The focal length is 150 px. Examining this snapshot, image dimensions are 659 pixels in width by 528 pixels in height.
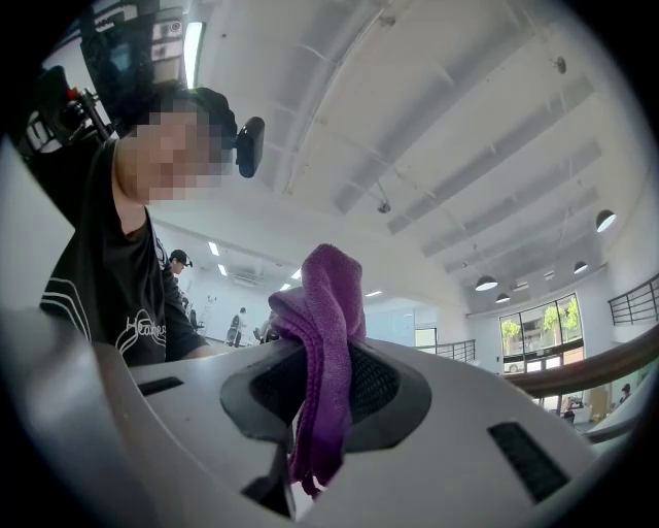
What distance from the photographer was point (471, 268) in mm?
4378

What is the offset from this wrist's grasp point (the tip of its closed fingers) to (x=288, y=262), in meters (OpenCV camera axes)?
(-0.698, -0.013, 2.554)

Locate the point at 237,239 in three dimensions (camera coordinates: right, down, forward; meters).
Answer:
(-1.532, -0.340, 2.366)

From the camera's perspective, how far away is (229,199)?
8.207ft

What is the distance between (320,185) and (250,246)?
5.732 ft

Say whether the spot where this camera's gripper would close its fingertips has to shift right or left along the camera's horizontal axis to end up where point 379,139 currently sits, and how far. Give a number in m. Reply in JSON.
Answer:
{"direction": "right", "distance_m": 0.798}

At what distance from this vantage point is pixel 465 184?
2287 millimetres

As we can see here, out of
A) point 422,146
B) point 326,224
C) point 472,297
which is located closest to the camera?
point 422,146

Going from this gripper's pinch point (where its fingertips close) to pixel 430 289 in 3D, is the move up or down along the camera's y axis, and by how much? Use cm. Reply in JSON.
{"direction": "down", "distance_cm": 88.1}

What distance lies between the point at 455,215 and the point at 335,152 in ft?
10.395

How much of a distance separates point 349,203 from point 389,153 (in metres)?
1.278

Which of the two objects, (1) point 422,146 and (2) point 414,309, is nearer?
(1) point 422,146

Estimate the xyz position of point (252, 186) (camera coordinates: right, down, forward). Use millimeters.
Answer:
(-1511, -1463, 2729)

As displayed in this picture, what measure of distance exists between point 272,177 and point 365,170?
1706 mm

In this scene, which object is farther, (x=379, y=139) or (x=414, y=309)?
(x=414, y=309)

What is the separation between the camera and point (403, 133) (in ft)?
6.139

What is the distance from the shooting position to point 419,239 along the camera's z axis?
4.100 m

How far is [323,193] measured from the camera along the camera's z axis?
3053 mm

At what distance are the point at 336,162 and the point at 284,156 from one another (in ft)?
2.871

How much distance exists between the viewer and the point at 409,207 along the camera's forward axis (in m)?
3.255

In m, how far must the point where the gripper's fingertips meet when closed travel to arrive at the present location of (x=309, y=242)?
2.916

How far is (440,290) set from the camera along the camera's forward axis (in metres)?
4.630

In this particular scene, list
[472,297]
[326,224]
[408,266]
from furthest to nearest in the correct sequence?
[472,297] → [408,266] → [326,224]

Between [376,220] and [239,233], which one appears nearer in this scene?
[239,233]

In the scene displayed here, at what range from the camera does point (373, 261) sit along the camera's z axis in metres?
3.702

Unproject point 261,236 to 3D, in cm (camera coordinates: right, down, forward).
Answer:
(-119.2, -41.0, 257.6)

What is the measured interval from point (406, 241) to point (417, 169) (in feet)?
7.489
